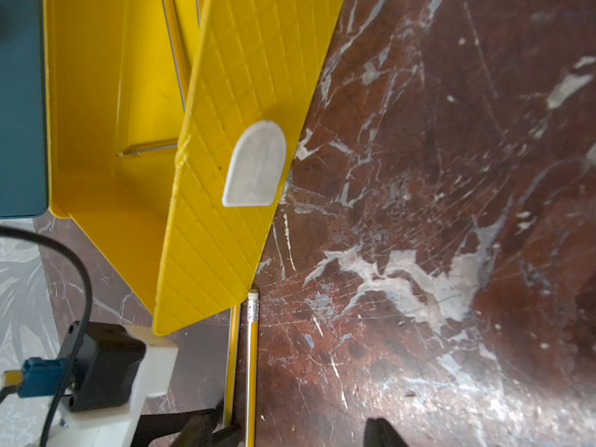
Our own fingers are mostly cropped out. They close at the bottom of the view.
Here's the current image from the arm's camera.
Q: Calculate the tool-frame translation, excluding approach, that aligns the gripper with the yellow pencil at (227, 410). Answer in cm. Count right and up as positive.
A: (-5, -12)
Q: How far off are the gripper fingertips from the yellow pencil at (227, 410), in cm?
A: 16
